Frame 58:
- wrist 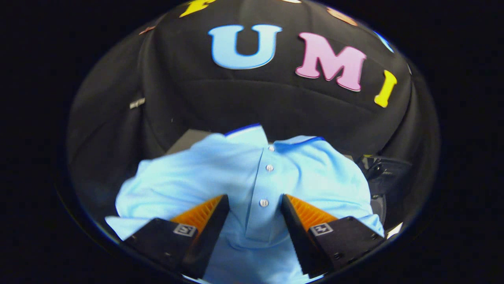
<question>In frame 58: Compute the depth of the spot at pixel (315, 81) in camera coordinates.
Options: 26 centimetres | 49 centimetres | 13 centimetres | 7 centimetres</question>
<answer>49 centimetres</answer>
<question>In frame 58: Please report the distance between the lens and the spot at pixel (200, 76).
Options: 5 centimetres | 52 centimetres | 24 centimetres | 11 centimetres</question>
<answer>52 centimetres</answer>
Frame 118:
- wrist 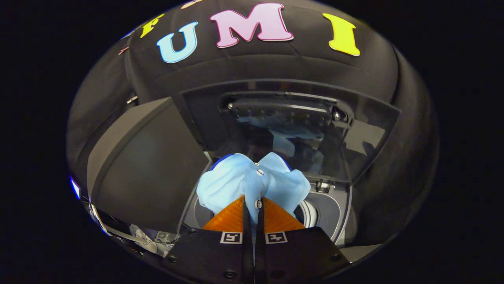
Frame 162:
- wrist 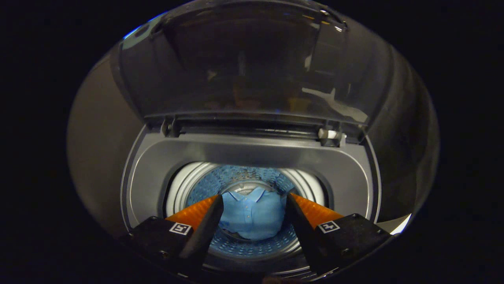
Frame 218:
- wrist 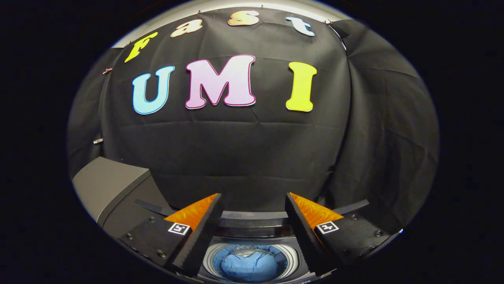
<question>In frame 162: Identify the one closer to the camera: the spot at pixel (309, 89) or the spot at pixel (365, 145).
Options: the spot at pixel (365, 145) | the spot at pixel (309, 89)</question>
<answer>the spot at pixel (309, 89)</answer>
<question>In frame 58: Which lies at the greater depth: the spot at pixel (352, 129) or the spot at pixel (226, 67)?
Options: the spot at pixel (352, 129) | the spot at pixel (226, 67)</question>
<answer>the spot at pixel (352, 129)</answer>
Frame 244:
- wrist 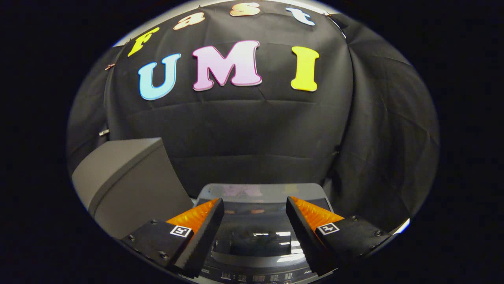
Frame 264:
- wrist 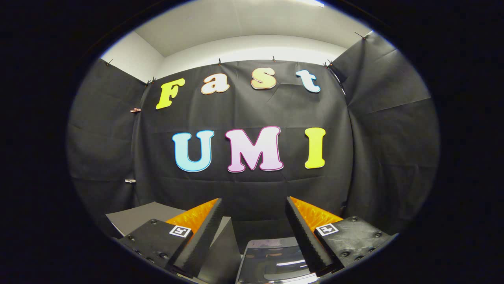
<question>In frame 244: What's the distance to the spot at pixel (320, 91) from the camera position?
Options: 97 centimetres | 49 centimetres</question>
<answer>49 centimetres</answer>
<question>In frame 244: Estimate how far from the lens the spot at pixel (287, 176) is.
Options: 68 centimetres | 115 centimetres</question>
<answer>68 centimetres</answer>
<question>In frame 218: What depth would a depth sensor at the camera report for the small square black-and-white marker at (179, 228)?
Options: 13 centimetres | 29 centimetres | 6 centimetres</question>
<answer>6 centimetres</answer>
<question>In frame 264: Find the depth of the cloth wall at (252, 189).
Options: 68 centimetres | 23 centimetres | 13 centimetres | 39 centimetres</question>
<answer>68 centimetres</answer>
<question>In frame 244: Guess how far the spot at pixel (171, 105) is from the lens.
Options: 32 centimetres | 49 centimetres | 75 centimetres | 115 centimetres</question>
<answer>49 centimetres</answer>
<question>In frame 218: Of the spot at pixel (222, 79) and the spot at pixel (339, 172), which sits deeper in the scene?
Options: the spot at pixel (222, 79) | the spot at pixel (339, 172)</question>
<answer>the spot at pixel (339, 172)</answer>
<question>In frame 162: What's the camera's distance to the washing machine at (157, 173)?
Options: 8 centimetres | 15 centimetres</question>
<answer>15 centimetres</answer>
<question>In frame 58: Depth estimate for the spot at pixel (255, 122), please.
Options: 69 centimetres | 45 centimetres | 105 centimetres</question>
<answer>69 centimetres</answer>
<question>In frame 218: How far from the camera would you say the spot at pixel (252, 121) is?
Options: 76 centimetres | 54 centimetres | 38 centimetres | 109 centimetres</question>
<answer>54 centimetres</answer>
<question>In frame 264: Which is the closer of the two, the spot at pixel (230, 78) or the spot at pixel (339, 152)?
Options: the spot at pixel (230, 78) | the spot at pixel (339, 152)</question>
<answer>the spot at pixel (339, 152)</answer>
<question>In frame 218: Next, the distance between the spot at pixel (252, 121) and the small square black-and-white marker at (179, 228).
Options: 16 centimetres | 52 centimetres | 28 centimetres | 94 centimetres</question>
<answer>52 centimetres</answer>
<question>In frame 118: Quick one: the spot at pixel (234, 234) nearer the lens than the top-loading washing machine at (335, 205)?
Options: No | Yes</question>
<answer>Yes</answer>
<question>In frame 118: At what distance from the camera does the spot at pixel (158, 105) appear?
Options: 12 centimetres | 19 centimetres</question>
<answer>19 centimetres</answer>
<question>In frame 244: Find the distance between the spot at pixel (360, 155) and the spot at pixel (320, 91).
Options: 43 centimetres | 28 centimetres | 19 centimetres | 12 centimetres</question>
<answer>43 centimetres</answer>
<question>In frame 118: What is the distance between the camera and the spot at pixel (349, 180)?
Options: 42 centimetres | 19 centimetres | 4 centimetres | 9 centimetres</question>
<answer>19 centimetres</answer>
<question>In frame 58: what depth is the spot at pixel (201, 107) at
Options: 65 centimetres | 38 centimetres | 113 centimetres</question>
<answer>65 centimetres</answer>
